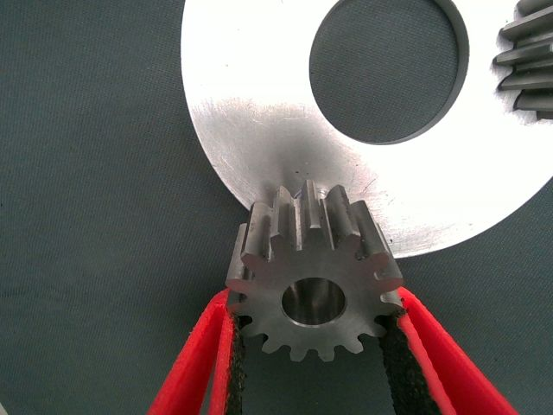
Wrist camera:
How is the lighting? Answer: The light is bright enough to leave a strong glare on the shiny disc.
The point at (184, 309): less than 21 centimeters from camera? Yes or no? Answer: yes
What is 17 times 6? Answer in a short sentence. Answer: 17 times 6 is 102.
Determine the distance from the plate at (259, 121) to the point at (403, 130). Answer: Around 5.1 centimeters, point to point.
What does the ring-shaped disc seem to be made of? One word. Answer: Metal
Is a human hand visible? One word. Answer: No
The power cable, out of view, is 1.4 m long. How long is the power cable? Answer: 1.4 m
